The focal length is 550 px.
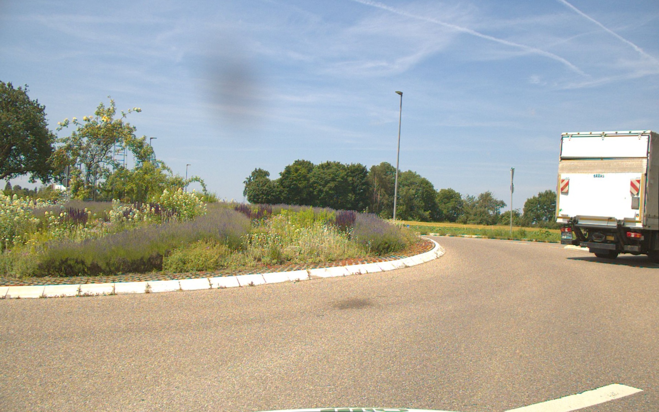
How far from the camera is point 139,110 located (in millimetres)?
20354

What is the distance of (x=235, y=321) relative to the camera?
23.4ft

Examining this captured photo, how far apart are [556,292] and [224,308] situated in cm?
597

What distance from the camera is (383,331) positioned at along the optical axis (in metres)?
6.74

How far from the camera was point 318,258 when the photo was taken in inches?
475

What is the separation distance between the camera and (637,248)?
17561mm

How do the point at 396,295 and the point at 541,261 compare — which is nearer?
the point at 396,295

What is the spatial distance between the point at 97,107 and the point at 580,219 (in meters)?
16.2

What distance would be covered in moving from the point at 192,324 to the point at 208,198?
11942mm

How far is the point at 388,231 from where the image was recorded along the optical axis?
48.1ft

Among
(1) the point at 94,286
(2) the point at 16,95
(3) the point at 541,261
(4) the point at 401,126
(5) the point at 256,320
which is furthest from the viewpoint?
(2) the point at 16,95

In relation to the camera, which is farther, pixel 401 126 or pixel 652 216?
pixel 401 126

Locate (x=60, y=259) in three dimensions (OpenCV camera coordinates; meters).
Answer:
(-4.72, 0.94, 9.53)

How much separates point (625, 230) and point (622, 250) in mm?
3232

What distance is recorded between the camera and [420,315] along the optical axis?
301 inches

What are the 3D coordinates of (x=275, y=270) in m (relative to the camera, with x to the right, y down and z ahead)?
(-1.15, 1.24, 10.68)

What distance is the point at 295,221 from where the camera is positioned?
53.3 feet

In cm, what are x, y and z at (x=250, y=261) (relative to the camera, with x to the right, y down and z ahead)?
(-175, 114, 1139)

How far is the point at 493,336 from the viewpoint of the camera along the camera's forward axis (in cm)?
657

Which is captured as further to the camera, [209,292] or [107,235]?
[107,235]

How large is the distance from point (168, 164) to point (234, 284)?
1028 centimetres

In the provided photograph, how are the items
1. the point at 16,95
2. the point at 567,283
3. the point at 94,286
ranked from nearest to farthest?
1. the point at 94,286
2. the point at 567,283
3. the point at 16,95

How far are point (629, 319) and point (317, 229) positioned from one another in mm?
8192
